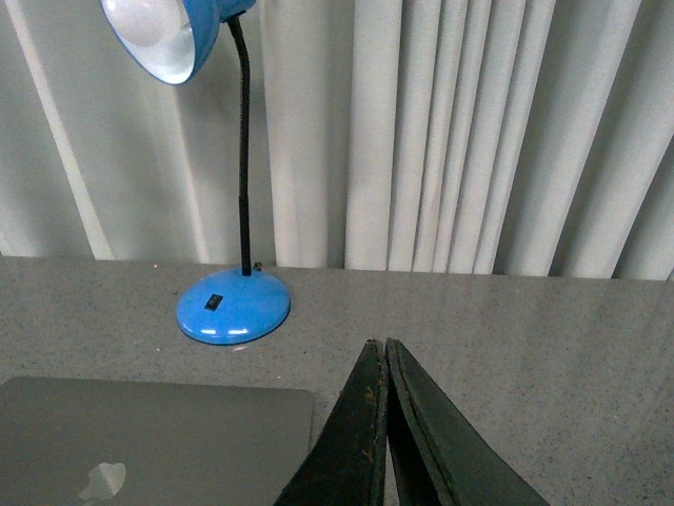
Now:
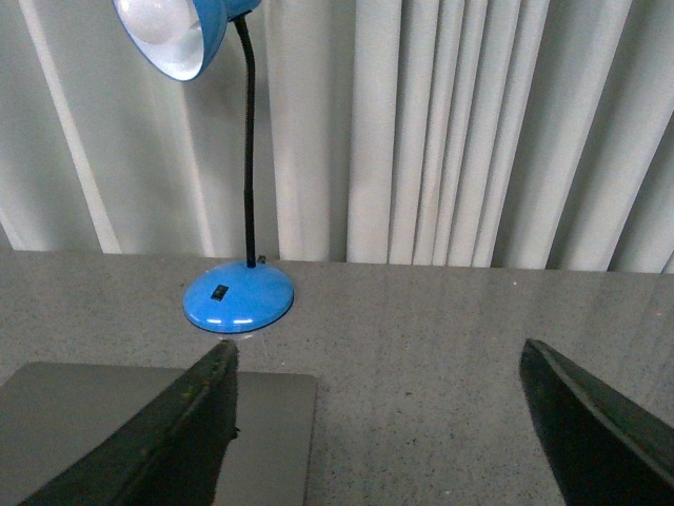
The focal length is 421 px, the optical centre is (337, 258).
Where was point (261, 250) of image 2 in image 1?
[257, 256]
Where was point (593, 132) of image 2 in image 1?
[598, 136]
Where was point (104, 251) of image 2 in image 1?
[96, 257]
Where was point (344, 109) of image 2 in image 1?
[343, 112]
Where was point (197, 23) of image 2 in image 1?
[187, 24]
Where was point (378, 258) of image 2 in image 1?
[377, 265]
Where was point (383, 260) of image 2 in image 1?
[383, 267]
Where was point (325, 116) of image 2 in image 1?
[323, 119]
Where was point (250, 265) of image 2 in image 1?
[245, 272]
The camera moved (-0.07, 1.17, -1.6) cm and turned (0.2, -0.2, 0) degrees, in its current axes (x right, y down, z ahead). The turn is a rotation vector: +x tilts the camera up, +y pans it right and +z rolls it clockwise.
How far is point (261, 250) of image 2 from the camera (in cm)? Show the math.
In image 1: (257, 256)
Lens distortion: small
Corrected for the turn = (257, 256) rotated by (-0.2, 0.2, 0) degrees = (259, 257)
Shift in y = 257 - 250 = 7 px, too small to triangulate
Depth ≈ 64.8 cm
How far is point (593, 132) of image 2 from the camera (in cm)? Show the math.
In image 1: (598, 136)
Lens distortion: small
Corrected for the turn = (598, 136) rotated by (-0.2, 0.2, 0) degrees = (600, 137)
Shift in x = 600 - 593 = 7 px, too small to triangulate
Depth ≈ 54.2 cm
